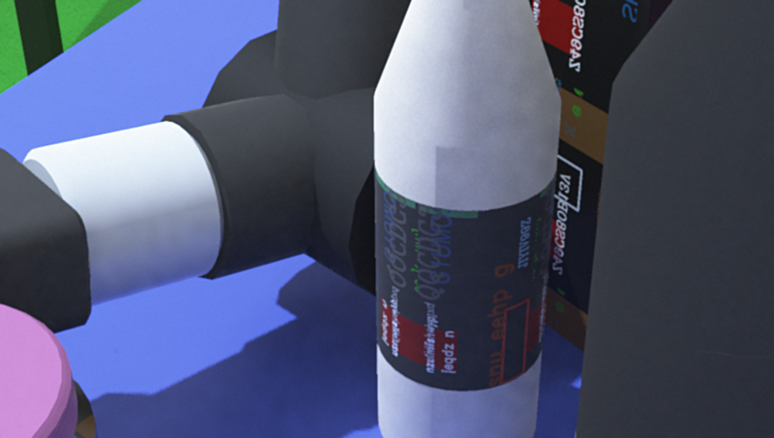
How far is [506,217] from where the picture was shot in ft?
1.351

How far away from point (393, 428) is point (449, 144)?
0.423 feet

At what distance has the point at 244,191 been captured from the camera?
18.01 inches

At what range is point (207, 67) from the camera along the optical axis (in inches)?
28.84

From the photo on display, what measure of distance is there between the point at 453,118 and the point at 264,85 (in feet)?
0.414

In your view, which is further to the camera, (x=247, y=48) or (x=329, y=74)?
(x=247, y=48)

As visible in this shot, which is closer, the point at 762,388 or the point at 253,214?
the point at 762,388

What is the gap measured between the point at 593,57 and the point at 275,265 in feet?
0.612

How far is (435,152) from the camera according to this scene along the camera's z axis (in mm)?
398

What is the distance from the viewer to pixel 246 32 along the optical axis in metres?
0.769

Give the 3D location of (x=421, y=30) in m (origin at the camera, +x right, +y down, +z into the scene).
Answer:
(0.010, -0.057, 0.393)

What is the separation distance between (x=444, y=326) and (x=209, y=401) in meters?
0.118

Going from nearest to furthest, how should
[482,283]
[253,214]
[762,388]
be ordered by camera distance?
[762,388] < [482,283] < [253,214]

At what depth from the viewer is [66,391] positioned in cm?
31.5

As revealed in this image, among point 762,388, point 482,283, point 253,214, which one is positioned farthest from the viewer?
point 253,214

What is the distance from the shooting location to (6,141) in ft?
2.189

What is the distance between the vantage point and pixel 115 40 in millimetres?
761

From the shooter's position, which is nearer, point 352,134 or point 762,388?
point 762,388

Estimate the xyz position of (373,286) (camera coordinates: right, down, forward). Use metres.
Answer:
(-0.005, 0.025, 0.489)

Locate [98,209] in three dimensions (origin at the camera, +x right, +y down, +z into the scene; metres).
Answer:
(-0.095, -0.003, 0.430)

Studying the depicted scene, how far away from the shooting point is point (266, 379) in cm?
51.6

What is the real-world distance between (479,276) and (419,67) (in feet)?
0.239

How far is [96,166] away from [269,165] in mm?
62
